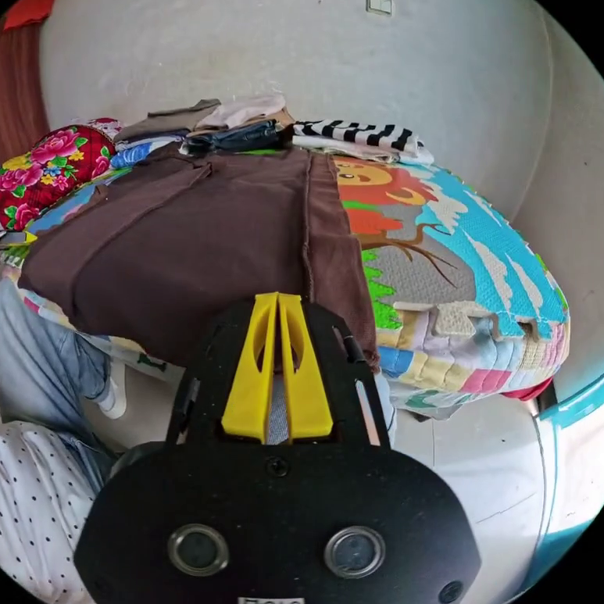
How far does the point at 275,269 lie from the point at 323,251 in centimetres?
7.4

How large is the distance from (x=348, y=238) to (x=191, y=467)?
317mm

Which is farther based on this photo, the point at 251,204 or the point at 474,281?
the point at 251,204

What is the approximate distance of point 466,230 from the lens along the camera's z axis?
0.380 meters

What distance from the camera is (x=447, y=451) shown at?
2.541 feet

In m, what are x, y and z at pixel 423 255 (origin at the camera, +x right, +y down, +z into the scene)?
(0.190, -0.072, 0.314)

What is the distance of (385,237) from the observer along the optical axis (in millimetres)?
340

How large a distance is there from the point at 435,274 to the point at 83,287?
0.592 meters

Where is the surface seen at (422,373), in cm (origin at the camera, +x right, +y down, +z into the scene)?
(16.1, 9.4, 26.3)

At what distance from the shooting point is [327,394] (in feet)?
0.233

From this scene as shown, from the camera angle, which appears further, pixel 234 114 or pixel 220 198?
pixel 234 114

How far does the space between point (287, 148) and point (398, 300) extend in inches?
34.25

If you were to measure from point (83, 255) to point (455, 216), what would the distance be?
0.806 m

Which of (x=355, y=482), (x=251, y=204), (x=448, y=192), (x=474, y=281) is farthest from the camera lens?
(x=448, y=192)

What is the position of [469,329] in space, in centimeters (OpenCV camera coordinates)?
(21.2, 3.4, 23.5)

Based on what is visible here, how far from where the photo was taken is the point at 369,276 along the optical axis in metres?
0.284

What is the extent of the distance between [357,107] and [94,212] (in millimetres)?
1368

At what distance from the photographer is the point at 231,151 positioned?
0.809 metres

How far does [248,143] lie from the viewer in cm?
80.2

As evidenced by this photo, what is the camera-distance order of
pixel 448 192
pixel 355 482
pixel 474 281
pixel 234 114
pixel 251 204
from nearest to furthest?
1. pixel 355 482
2. pixel 474 281
3. pixel 251 204
4. pixel 448 192
5. pixel 234 114

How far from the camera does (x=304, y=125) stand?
72.6 cm

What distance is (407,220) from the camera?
0.383 m
